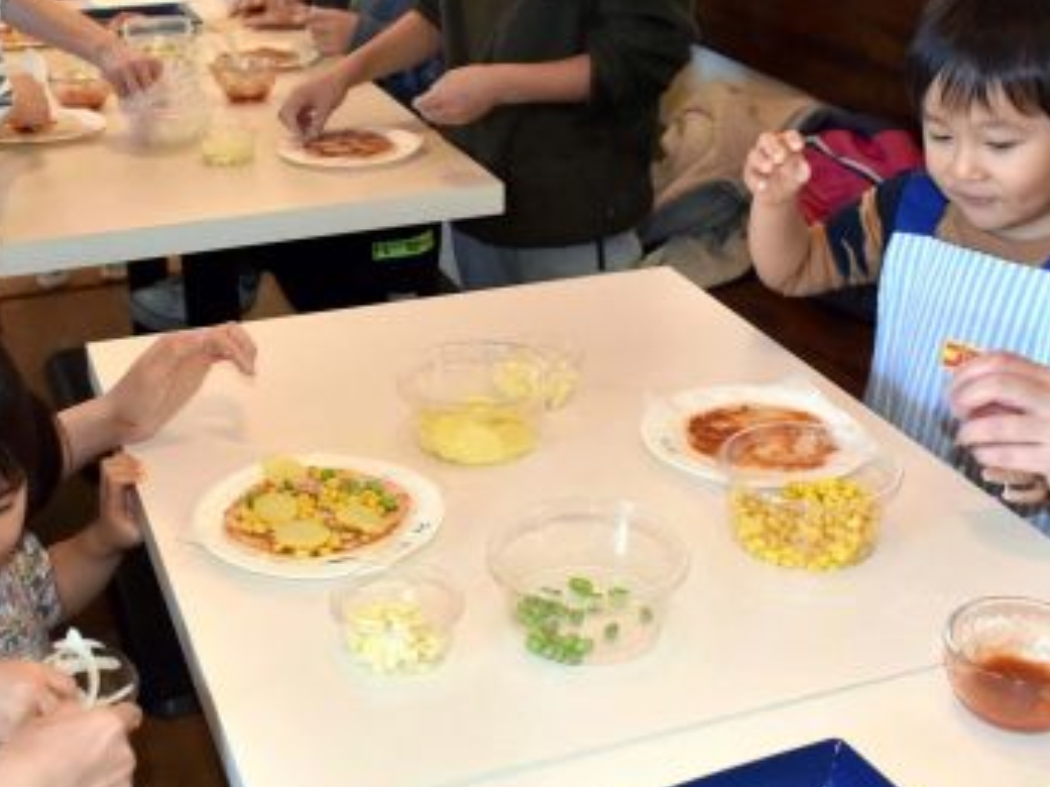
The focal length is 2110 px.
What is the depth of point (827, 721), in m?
1.423
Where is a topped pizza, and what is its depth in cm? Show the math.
Position in the image: (316, 510)
Edges: (225, 516), (413, 503)
Span in pixels = √((413 - 225)² + (516 - 503)²) = 188 px
Physical span ≈ 14.6 cm
Depth = focal length × physical span / span in pixels = 2110 × 14.6 / 188 = 163.9 cm
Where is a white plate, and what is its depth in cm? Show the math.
Position in the image: (328, 564)
Edges: (192, 528), (440, 516)
Span in pixels = √((440 - 192)² + (528 - 516)²) = 248 px
Physical span ≈ 19.2 cm
Depth = focal length × physical span / span in pixels = 2110 × 19.2 / 248 = 163.4 cm
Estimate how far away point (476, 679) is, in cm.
146.1
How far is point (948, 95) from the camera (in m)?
1.847
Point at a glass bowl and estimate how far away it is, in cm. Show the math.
Position in the image: (588, 576)
Edges: (491, 573), (679, 582)
Span in pixels = √((679 - 491)² + (582 - 573)²) = 188 px
Physical span ≈ 14.1 cm
Depth = focal length × physical span / span in pixels = 2110 × 14.1 / 188 = 158.2 cm
